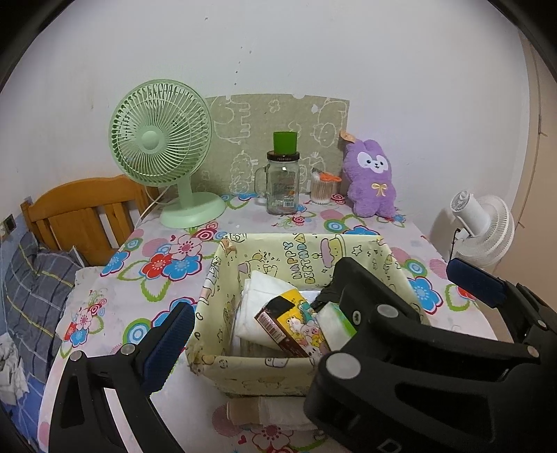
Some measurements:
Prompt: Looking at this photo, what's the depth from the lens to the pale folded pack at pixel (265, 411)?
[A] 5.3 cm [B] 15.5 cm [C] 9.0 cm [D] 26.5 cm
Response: B

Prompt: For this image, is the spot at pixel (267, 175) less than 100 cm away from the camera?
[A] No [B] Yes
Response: B

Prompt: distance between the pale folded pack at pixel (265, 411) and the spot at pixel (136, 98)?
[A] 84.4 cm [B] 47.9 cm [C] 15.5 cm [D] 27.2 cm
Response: B

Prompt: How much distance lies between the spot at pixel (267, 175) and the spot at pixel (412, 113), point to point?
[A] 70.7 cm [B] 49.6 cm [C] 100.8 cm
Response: B

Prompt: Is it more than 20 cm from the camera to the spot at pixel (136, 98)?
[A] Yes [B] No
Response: A

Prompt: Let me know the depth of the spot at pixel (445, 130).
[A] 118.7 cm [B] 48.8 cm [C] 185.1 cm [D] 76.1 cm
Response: B

